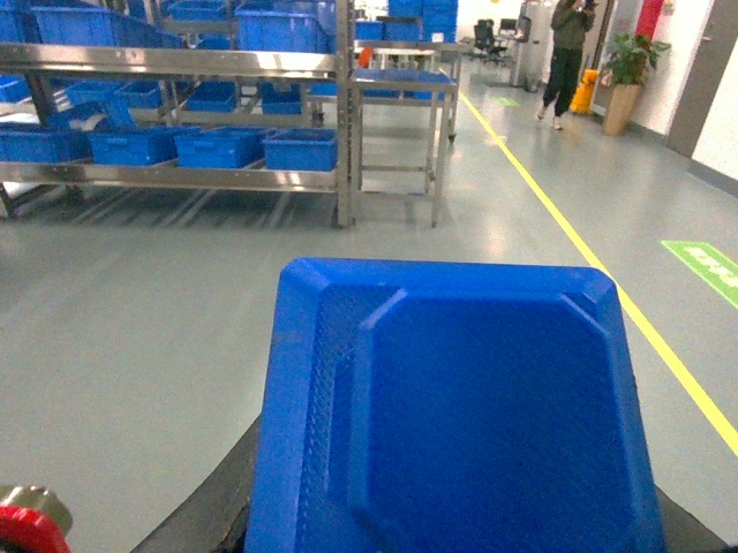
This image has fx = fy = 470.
Q1. Which one is more distant from the lens: point x=341, y=91 or point x=480, y=312?
A1. Point x=341, y=91.

Q2. Is point x=167, y=164 more distant from the camera than 560 centimeters? (yes/no)
A2. No.

Q3. Determine the distance from point x=480, y=308 to point x=167, y=164. Give it in cm.
A3. ~267.0 centimeters.

Q4. How far away does point x=445, y=343 sit from the point where this was shot in cm?
A4. ~6.1 centimeters.

